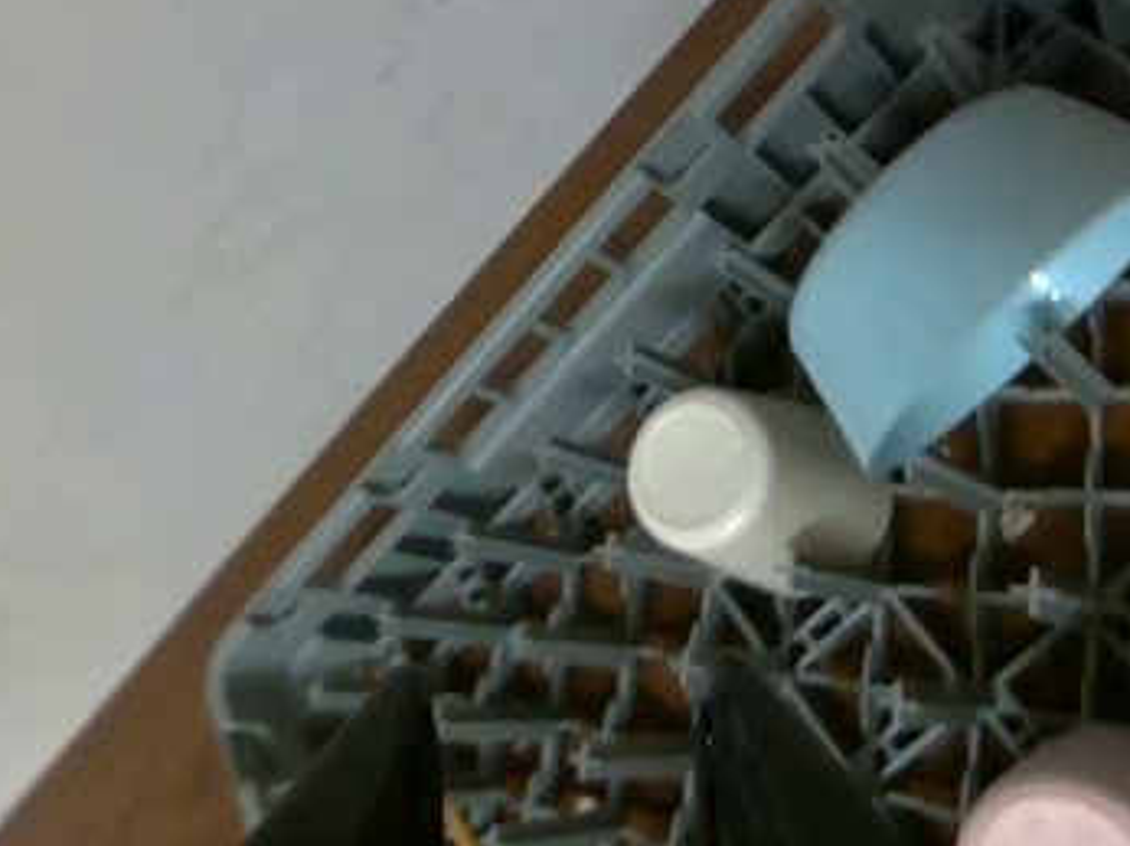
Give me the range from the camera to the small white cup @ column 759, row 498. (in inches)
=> 13.6
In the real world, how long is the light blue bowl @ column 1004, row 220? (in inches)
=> 4.0
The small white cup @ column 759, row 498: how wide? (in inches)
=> 2.5
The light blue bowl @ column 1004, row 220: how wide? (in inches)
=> 2.1
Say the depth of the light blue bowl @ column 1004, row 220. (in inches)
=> 10.0
